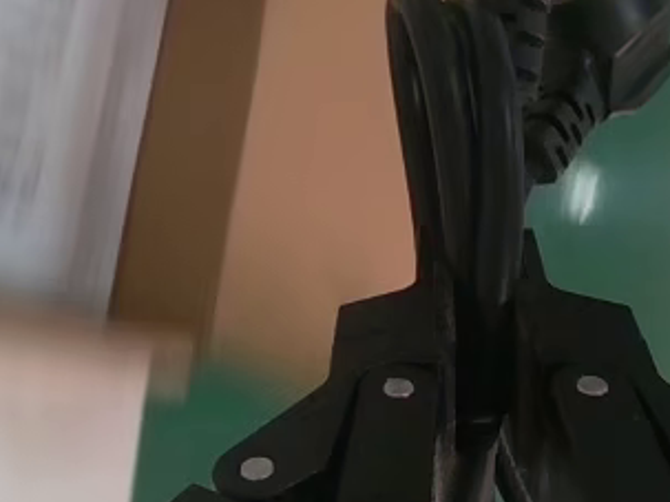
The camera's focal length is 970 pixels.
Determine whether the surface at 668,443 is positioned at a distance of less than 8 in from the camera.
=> Yes.
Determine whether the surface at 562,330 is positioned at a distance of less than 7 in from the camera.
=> Yes.
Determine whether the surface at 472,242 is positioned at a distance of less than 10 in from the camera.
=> Yes.
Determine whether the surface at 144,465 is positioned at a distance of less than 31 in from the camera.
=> Yes.
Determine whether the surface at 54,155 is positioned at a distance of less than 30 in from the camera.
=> Yes.
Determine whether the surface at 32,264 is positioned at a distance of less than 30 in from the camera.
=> Yes.
